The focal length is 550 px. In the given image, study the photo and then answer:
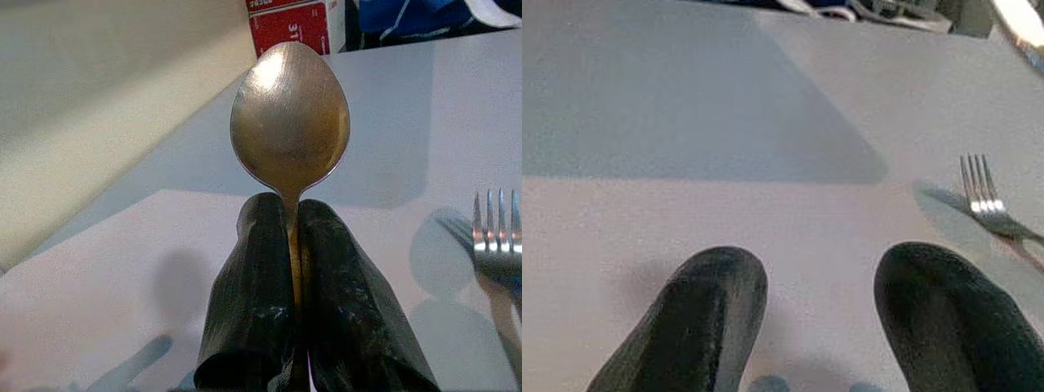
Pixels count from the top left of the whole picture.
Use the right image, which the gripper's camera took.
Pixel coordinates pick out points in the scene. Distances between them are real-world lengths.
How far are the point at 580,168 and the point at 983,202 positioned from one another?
193 millimetres

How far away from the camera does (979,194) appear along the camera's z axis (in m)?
0.28

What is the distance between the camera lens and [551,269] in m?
0.18

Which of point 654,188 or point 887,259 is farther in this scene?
point 654,188

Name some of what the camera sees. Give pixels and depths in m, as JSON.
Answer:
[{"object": "fork", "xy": [994, 216], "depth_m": 0.264}]

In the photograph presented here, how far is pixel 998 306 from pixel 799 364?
0.309 feet

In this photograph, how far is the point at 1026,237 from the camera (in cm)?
25.4

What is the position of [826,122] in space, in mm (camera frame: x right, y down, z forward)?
(28, -46, 351)

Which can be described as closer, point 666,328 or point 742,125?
point 666,328

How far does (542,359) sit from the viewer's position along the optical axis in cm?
15.0

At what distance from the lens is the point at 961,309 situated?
0.243 ft

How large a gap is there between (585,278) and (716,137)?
0.447 feet

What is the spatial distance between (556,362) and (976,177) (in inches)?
8.94

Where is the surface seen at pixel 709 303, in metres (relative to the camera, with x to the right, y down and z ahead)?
(-0.010, 0.015, 0.074)

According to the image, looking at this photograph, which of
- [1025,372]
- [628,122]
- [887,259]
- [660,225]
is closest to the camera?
[1025,372]

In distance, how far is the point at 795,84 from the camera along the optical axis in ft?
1.34

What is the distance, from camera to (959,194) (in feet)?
0.94

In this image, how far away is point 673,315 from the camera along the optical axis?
7.2cm
